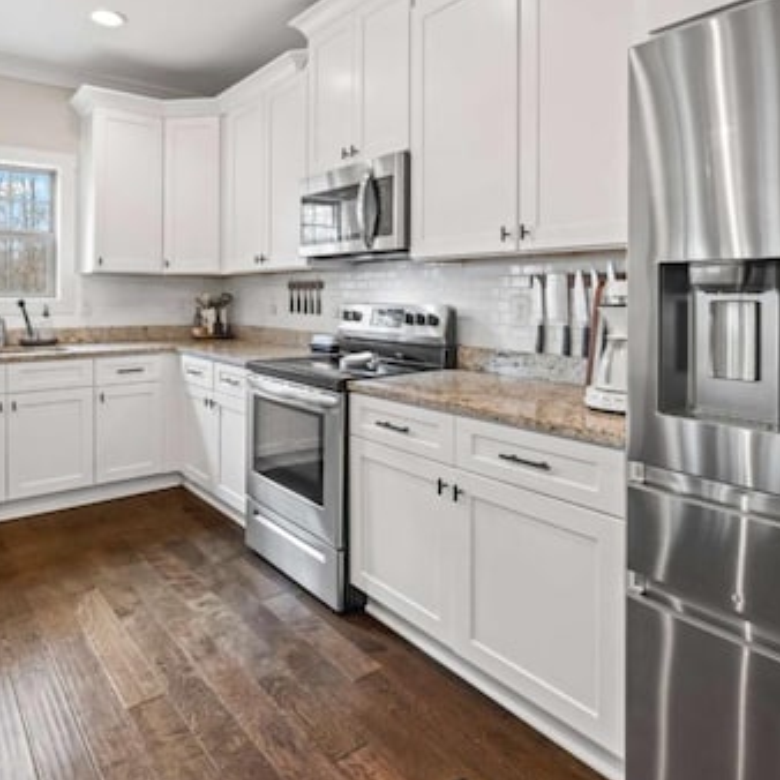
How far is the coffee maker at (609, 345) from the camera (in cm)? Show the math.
Opposite edges: (613, 275), (606, 412)
Physical size: about 39.6 cm
Apparent size = sqrt((613 - 606)^2 + (412 - 275)^2) = 137 px
Focal length: about 620 px
Depth = focal length * physical size / apparent size = 620 * 39.6 / 137 = 179.2 cm
